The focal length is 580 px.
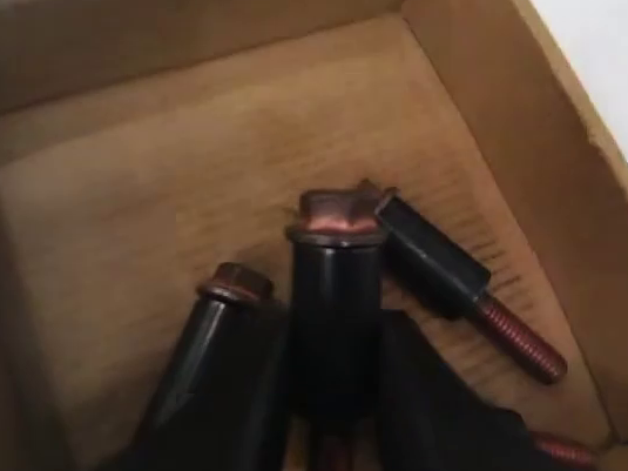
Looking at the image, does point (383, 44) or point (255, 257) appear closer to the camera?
point (255, 257)

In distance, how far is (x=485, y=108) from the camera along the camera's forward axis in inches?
6.49

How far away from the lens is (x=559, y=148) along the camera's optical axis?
0.482 ft

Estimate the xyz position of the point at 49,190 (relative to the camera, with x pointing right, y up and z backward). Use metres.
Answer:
(-0.068, 0.012, -0.151)

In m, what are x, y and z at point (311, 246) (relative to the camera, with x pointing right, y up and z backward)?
(0.000, -0.002, -0.100)

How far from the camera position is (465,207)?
170 millimetres

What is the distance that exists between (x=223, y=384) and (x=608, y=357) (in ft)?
0.364

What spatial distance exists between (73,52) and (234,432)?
0.365 ft

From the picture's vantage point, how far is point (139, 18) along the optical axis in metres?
0.144

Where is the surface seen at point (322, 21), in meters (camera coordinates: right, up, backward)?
(0.003, 0.066, -0.175)

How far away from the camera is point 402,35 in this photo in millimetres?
183

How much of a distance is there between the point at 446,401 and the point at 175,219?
0.310 ft

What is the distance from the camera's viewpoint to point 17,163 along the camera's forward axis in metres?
0.151

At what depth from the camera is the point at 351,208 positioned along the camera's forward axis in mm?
105

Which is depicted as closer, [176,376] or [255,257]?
[176,376]

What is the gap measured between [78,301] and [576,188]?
12.7 cm

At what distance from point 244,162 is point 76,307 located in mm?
57

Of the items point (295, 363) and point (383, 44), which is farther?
point (383, 44)

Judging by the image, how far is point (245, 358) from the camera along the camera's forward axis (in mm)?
96

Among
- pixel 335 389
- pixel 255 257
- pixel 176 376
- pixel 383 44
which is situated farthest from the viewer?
pixel 383 44

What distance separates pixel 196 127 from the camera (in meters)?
0.163

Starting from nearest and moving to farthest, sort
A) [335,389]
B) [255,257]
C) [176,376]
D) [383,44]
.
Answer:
[335,389]
[176,376]
[255,257]
[383,44]

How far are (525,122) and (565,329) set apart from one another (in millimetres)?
59
